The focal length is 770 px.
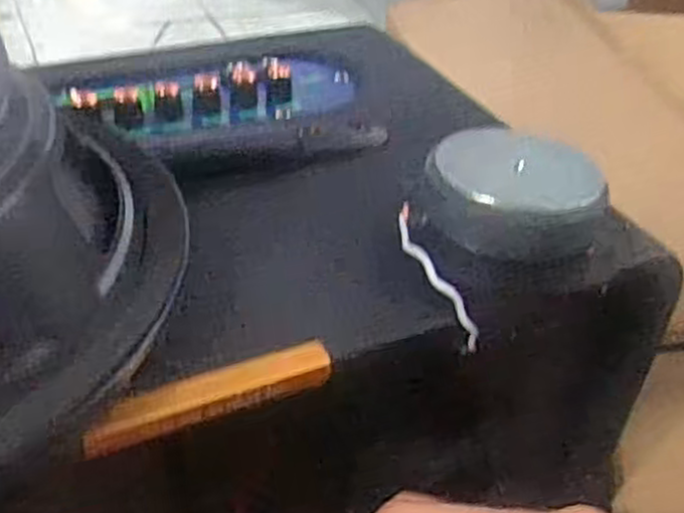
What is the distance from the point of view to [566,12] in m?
0.823

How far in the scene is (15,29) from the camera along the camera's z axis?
5.201 ft

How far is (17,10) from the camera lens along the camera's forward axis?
5.359ft

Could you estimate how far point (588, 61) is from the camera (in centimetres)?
77.3

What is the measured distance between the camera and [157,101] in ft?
1.258

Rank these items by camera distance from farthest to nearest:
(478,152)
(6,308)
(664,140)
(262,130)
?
(664,140) > (262,130) > (478,152) > (6,308)

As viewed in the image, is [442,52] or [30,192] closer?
[30,192]

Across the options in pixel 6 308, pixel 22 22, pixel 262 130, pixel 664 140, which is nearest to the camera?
pixel 6 308

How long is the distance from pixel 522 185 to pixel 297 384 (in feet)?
0.366

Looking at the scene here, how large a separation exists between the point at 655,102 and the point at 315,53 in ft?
1.330

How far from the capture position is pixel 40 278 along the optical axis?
0.224 metres

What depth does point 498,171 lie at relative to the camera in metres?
0.289

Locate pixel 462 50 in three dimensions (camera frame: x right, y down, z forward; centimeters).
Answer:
(13.2, -22.5, 83.8)

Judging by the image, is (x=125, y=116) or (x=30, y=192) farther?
(x=125, y=116)

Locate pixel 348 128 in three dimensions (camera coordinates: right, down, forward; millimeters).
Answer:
(3, -61, 366)

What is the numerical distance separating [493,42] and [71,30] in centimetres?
112.7

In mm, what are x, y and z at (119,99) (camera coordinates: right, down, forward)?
(-109, -77, 374)

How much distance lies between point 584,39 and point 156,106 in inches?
21.99

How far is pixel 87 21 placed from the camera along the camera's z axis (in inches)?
65.45

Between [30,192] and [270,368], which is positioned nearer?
[30,192]

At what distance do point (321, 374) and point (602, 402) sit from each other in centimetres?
19.6

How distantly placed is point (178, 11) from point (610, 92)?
1.200m

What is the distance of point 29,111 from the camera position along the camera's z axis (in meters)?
0.236
